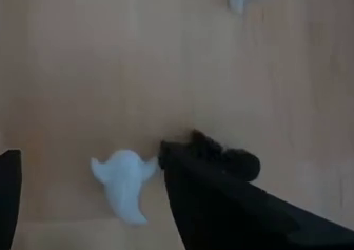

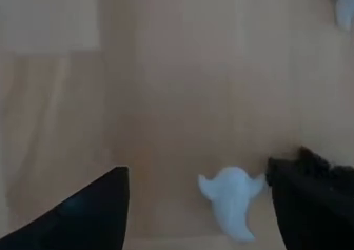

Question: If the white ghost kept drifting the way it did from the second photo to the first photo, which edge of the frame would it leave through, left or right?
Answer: Left.

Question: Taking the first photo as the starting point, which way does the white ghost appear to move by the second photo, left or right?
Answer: Right.

